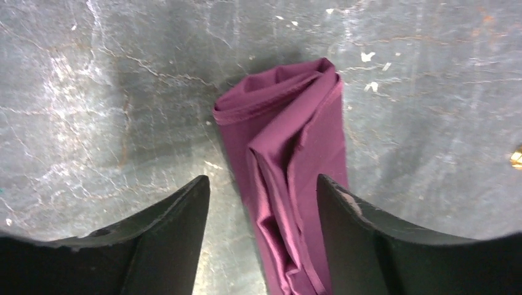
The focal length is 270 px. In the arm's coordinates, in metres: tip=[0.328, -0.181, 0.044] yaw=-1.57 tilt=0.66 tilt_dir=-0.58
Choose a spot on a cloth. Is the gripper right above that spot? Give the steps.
Cloth: at (277, 114)
Where the gripper would land: (261, 181)
Gap right in the image ≈ 0.013 m
Gap up in the image ≈ 0.036 m
Image right, in the arm's axes = (cos(yaw), sin(yaw)) = (cos(-1.57), sin(-1.57)) = (0.001, -1.000)
Image up, in the arm's axes = (-sin(yaw), cos(yaw)) = (1.000, 0.001)
Move = gap right × image right + gap up × image up = 0.013 × (0.001, -1.000) + 0.036 × (1.000, 0.001) = (0.036, -0.013) m
Target = tip + move = (0.328, -0.181) + (0.036, -0.013) = (0.364, -0.194) m
Length of the move = √(0.036² + (-0.013)²) = 0.038 m
Lined up (within 0.02 m)? 0.038 ≥ 0.02, so no
